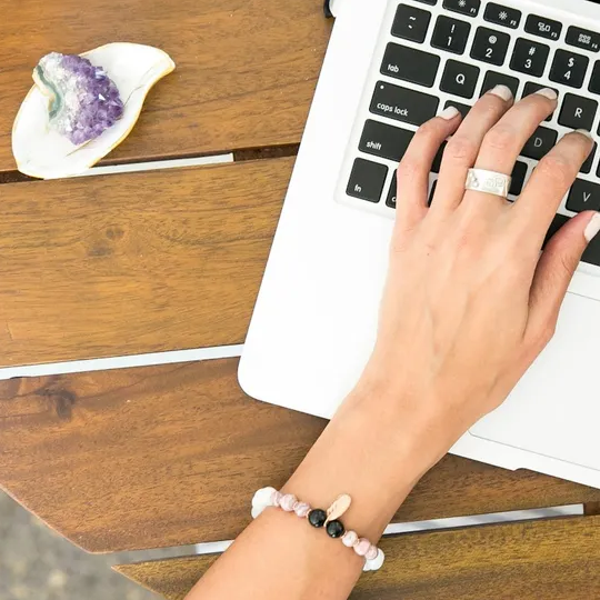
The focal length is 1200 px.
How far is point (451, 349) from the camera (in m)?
0.547
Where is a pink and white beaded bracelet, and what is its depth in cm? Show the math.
Pixel: (321, 520)
Edge pixels: (258, 489), (382, 553)
Size in pixels = √((382 - 258)² + (553 - 489)²) = 140 px
Actual size ≈ 6.3 cm
Depth = focal length × actual size / size in pixels = 1200 × 6.3 / 140 = 54.0 cm
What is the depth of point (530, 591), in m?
0.569
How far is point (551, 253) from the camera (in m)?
0.540
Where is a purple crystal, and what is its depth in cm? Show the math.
Pixel: (79, 96)
Edge pixels: (46, 55), (105, 130)
Size in pixels = √((105 - 46)² + (130 - 55)²) = 95 px
Actual size ≈ 4.4 cm
Depth = focal length × actual size / size in pixels = 1200 × 4.4 / 95 = 55.6 cm
